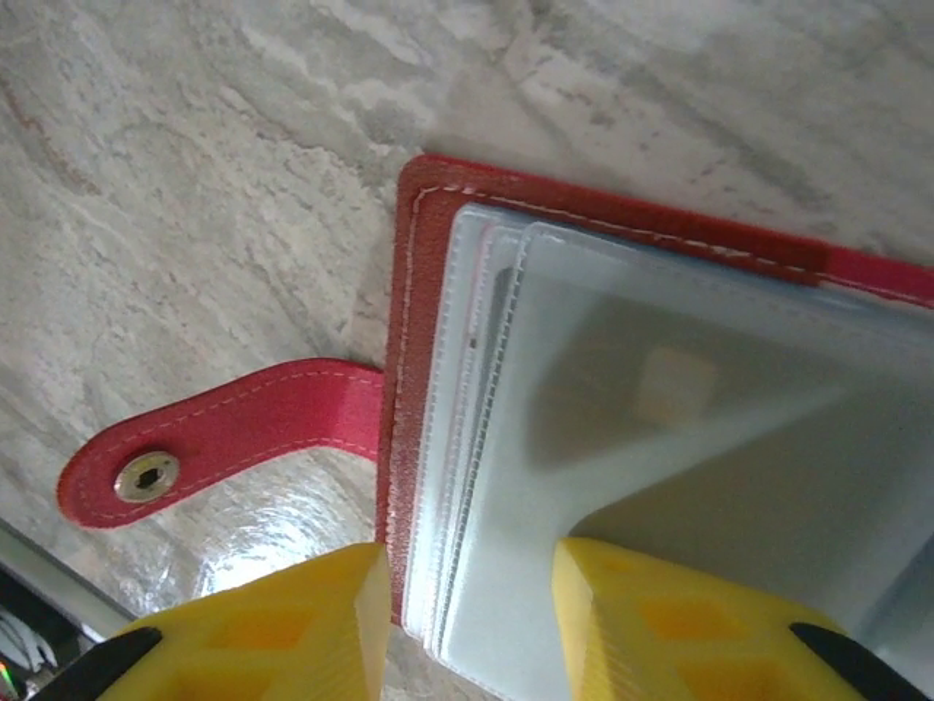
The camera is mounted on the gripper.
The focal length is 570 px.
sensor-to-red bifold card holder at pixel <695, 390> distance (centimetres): 7.4
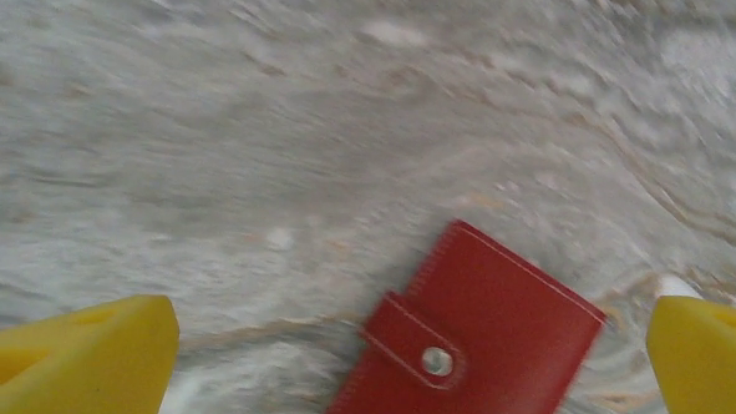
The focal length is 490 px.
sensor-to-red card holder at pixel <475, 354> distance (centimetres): 19.1
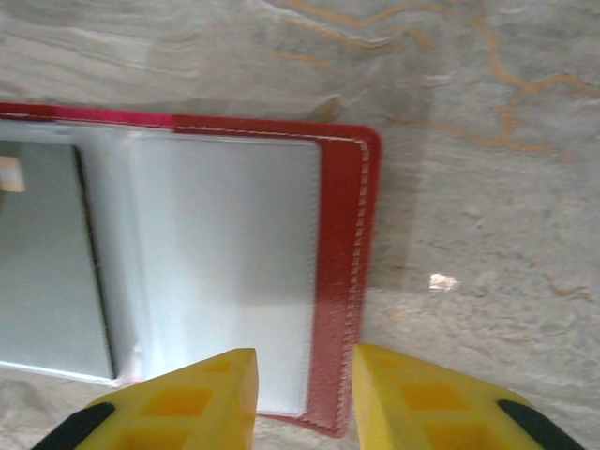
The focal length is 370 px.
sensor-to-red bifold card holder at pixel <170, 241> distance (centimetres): 11.3
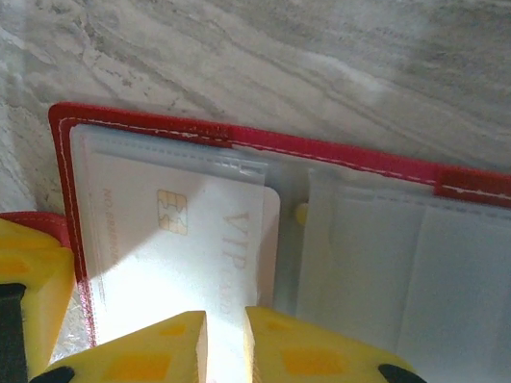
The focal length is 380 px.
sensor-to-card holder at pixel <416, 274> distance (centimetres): 7.5
